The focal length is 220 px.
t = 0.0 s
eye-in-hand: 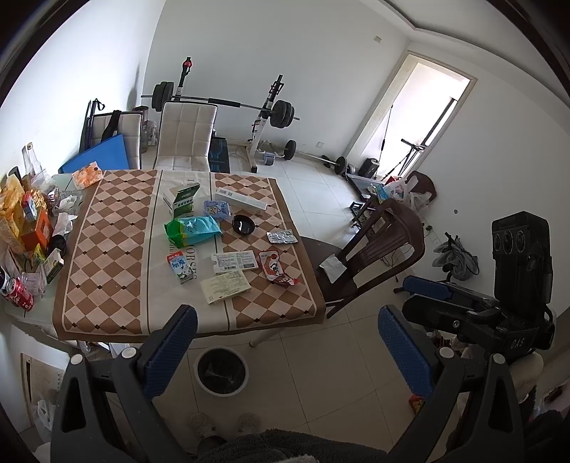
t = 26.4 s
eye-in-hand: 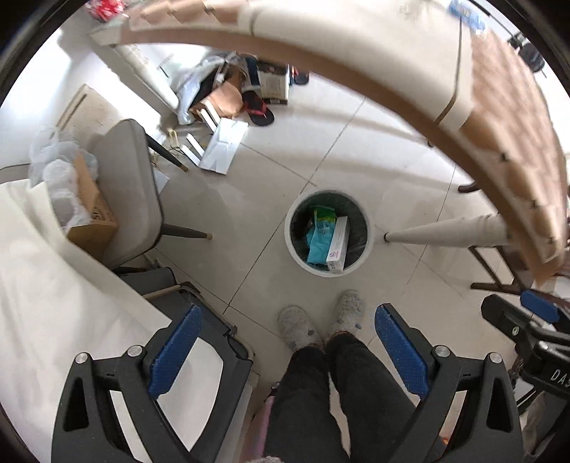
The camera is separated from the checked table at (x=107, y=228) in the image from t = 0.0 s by 0.55 metres.
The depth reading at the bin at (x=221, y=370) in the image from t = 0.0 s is 0.95 metres.
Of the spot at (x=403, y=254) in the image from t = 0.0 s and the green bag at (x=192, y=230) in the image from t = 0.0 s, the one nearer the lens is the green bag at (x=192, y=230) in the image from t = 0.0 s.
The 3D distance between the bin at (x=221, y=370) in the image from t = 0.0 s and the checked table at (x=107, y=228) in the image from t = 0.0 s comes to 0.87 metres.
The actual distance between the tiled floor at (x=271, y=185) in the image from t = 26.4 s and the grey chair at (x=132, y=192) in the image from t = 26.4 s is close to 0.59 metres.
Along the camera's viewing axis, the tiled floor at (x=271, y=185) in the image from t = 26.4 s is 0.91 metres out.
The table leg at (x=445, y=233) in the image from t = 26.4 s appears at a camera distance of 0.47 metres.
